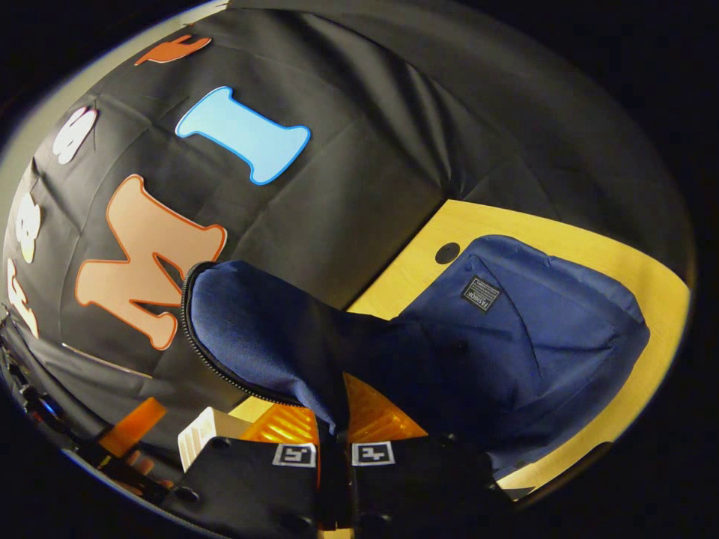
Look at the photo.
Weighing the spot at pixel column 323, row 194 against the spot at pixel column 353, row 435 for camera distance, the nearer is the spot at pixel column 353, row 435.
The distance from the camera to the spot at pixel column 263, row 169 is 45.7 cm.
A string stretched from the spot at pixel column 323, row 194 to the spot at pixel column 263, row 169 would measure 15.6 cm.
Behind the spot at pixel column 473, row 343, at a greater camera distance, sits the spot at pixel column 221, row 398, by 37.5 cm.
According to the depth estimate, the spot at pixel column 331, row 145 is 49.5 cm from the camera.
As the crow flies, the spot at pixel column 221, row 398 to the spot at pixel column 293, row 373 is 80.6 cm.
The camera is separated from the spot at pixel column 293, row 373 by 8.9 cm.
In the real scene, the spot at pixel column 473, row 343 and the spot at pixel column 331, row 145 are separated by 53.3 cm, point to point.
